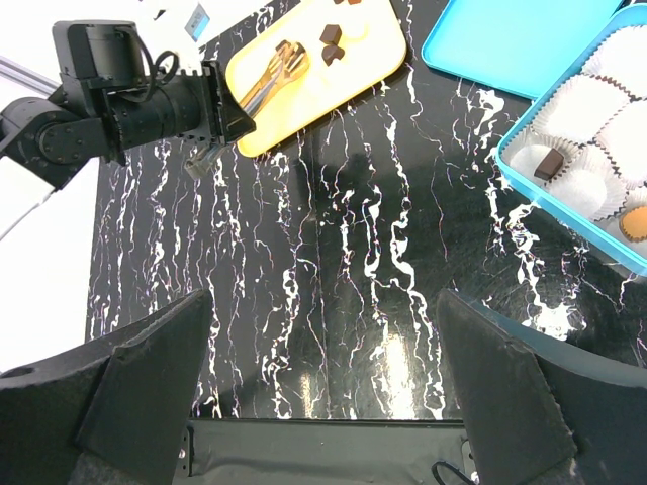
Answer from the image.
1. Camera distance of point (130,82)?
37.7 cm
2. Camera distance of point (41,460)?
6.2 cm
3. Camera distance of point (484,288)?
42.9 cm
4. Camera distance of point (585,418)?
6.3 cm
5. Camera distance of point (23,250)?
80.2 cm
6. Camera distance of point (409,209)?
49.3 cm
7. What depth would a depth sensor at the camera report for point (588,177)?
37.3 cm
8. Say how far point (41,460) is from point (484,288).
42.6 cm
